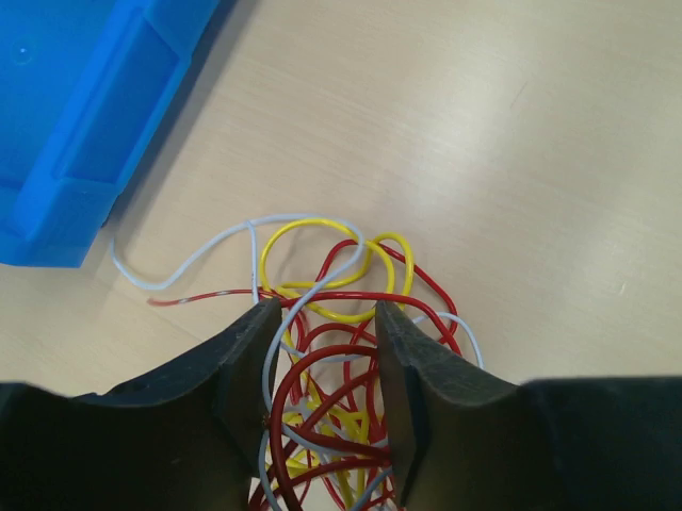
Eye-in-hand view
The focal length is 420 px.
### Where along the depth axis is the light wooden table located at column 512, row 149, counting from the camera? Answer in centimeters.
18.1 centimeters.

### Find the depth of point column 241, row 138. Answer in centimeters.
20.5 centimeters.

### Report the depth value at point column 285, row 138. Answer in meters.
0.201 meters.

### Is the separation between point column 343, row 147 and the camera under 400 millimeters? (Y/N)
Y.

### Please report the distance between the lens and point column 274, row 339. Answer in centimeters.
13.2 centimeters.

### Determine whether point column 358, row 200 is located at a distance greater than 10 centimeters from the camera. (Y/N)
Y.

